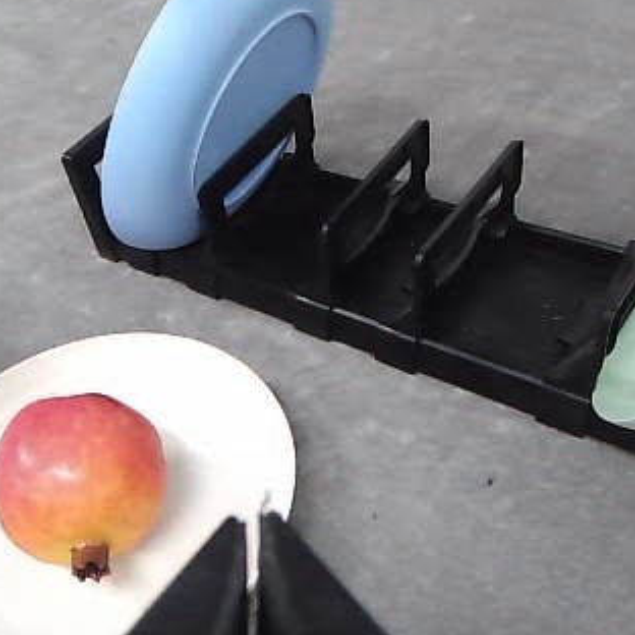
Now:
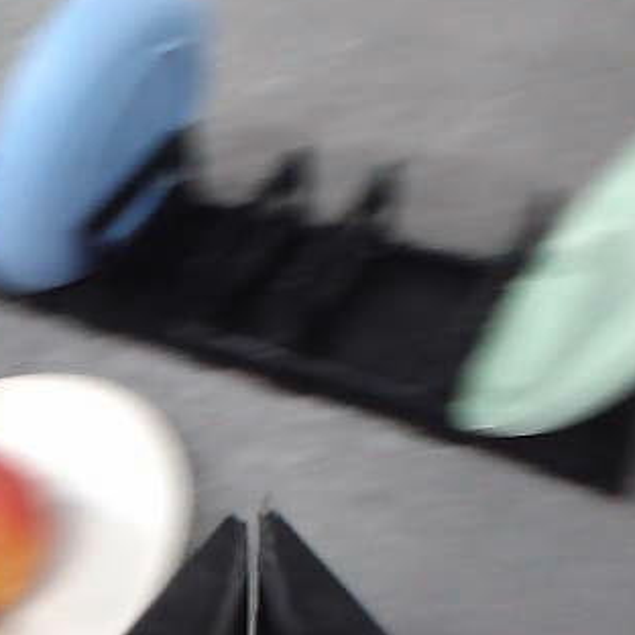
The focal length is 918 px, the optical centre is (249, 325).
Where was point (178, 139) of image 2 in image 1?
[299, 107]
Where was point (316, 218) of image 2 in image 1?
[437, 194]
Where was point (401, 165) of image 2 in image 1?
[527, 144]
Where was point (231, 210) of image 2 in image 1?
[350, 181]
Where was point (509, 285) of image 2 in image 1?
out of view
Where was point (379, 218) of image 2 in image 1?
[503, 198]
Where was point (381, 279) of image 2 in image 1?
[503, 260]
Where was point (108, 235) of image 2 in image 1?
[224, 199]
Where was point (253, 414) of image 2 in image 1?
[368, 385]
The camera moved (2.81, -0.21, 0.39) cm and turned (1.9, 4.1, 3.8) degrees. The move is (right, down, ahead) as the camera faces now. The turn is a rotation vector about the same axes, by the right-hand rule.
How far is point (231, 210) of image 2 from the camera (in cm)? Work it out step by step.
Same point in image 1: (350, 181)
Lens distortion: small
Without the rotation = (350, 181) rotated by (-1.9, -4.1, -3.8) degrees = (275, 209)
Parallax in x = 275 − 231 = 44 px
Pixels from centre = 275 − 249 = 26 px
Depth = (focal length × move right − pixels from centre × move ahead) ÷ parallax = (918 × 2.81 − 26 × 0.39) ÷ 44 = (2579.58 − 10.14) ÷ 44 = 2569.44 ÷ 44 = 58.4 cm
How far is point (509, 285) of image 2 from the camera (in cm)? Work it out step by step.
Same point in image 1: out of view, so can't triangulate
Estimated depth ≈ 47.5 cm
